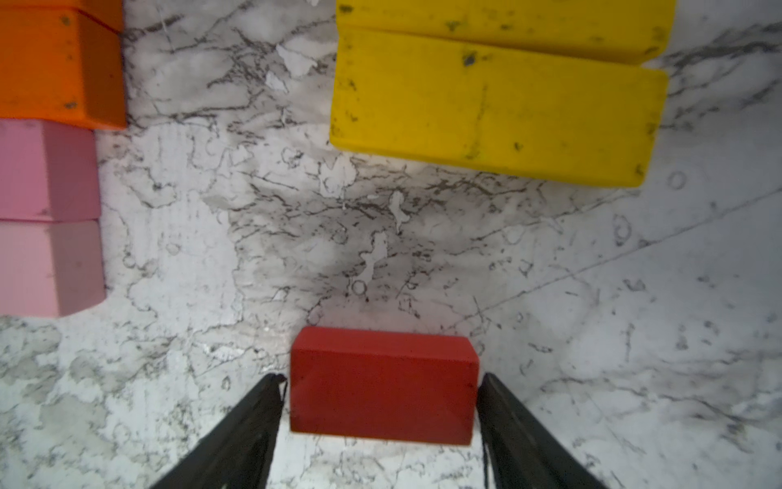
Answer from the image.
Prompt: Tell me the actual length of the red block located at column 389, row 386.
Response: about 0.060 m

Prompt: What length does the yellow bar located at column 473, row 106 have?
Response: about 0.090 m

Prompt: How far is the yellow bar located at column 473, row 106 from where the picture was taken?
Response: about 0.077 m

